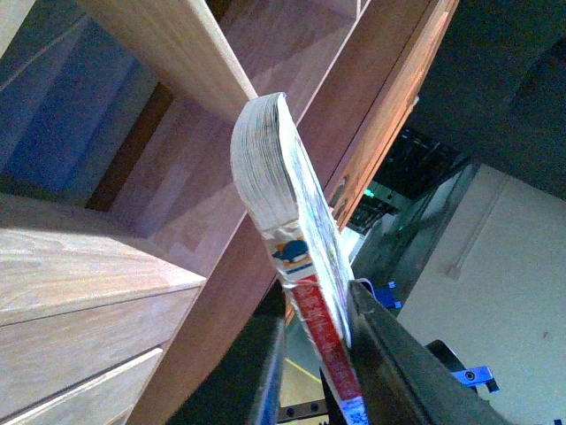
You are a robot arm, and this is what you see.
Input: Checking: how far is the surface at column 19, row 353 from my camera right now? Reply in plain English.
Output: The surface at column 19, row 353 has a depth from the camera of 0.358 m.
Input: Checking: how far is the surface at column 330, row 279 from my camera right now? Reply in plain English.
Output: The surface at column 330, row 279 has a depth from the camera of 0.091 m.
Input: Checking: how far is the surface at column 171, row 245 from my camera right now? Reply in plain English.
Output: The surface at column 171, row 245 has a depth from the camera of 0.815 m.
Input: Checking: how far is the surface at column 159, row 216 from my camera right now? Reply in plain English.
Output: The surface at column 159, row 216 has a depth from the camera of 0.836 m.
Input: Checking: how far is the surface at column 146, row 367 from my camera right now? Reply in plain English.
Output: The surface at column 146, row 367 has a depth from the camera of 0.699 m.
Input: Checking: how far is the surface at column 292, row 45 from my camera right now? Reply in plain English.
Output: The surface at column 292, row 45 has a depth from the camera of 0.831 m.
Input: Straight-line distance, the surface at column 292, row 45 to the surface at column 331, row 333? Reply in plain English.
Output: From the surface at column 292, row 45 to the surface at column 331, row 333 it is 0.862 m.
